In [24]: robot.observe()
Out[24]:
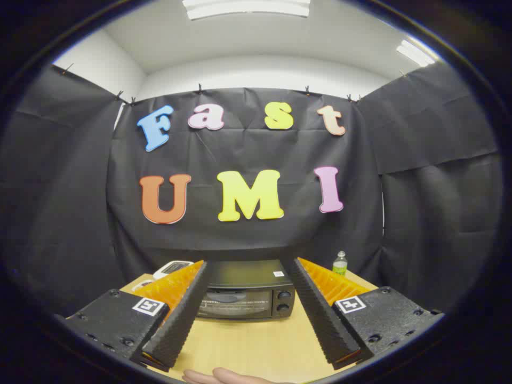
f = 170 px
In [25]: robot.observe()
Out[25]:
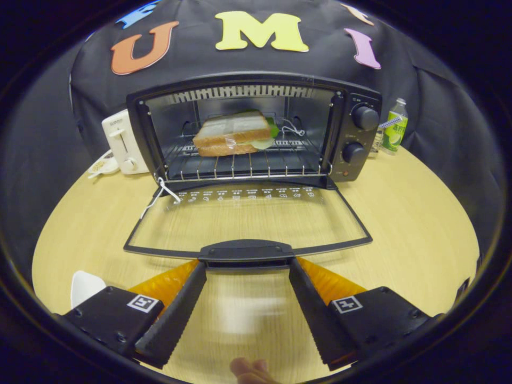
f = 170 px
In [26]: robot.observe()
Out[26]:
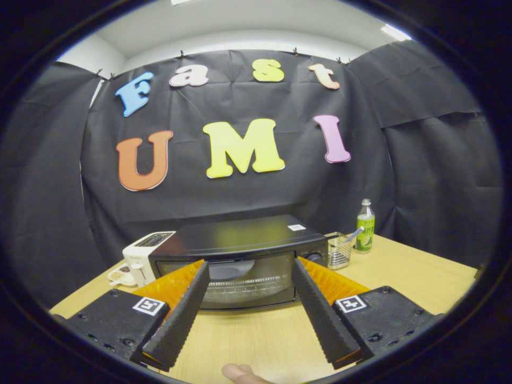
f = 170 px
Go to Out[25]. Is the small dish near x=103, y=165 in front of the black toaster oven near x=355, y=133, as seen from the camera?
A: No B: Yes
A: No
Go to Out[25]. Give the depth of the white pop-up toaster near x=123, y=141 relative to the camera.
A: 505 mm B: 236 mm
B: 236 mm
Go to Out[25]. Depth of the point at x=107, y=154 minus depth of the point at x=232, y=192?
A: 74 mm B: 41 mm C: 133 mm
C: 133 mm
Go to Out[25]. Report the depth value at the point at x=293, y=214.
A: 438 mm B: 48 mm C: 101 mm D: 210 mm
D: 210 mm
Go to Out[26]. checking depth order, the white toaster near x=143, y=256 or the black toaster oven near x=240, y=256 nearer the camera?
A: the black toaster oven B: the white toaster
A: the black toaster oven
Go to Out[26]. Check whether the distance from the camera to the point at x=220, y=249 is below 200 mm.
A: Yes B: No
B: No
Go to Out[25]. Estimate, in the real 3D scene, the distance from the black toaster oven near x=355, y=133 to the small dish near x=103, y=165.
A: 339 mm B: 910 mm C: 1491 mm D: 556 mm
D: 556 mm
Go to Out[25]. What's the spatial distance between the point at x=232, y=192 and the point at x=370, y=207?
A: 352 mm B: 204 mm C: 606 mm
B: 204 mm
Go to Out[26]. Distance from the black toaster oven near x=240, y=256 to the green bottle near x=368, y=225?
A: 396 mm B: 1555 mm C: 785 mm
A: 396 mm
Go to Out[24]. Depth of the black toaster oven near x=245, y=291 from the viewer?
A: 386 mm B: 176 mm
A: 386 mm
